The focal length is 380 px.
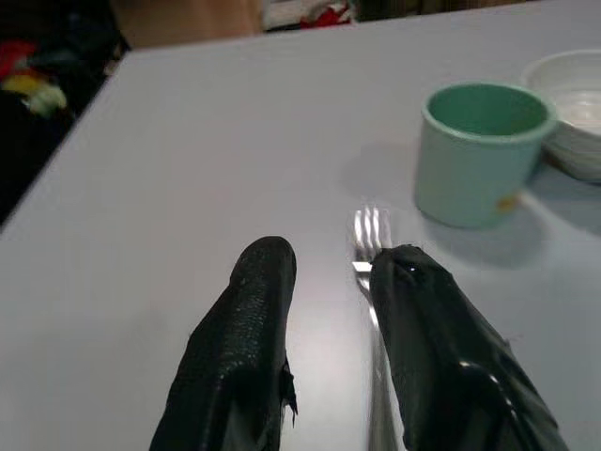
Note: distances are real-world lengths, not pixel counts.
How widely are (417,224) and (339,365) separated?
5.38 inches

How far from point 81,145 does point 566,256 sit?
1.675ft

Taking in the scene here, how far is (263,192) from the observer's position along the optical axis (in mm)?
362

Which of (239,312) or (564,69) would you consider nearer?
(239,312)

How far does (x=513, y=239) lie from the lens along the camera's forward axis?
297 mm

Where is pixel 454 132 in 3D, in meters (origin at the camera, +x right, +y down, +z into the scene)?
(0.102, -0.064, 0.256)

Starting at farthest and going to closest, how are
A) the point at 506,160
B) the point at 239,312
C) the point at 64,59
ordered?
the point at 64,59
the point at 506,160
the point at 239,312

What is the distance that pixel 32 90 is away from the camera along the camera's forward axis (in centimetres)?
110.6

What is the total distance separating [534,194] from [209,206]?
287mm

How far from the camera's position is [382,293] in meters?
0.094

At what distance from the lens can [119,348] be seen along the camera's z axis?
26.4 centimetres

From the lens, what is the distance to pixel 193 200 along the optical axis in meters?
0.364

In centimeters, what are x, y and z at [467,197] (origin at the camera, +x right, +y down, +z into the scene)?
(11.9, -2.2, 27.6)

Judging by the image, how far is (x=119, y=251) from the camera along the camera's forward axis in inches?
12.87

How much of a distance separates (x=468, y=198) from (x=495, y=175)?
25 mm

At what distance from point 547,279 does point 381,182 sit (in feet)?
0.500

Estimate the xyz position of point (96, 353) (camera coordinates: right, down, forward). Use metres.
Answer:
(-0.141, 0.086, 0.262)

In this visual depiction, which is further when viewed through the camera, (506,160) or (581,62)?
(581,62)

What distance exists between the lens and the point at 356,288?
276 mm

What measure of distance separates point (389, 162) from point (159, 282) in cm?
23.7

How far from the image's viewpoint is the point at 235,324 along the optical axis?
0.210ft

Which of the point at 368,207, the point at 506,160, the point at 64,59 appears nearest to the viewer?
the point at 506,160

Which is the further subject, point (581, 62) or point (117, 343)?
point (581, 62)
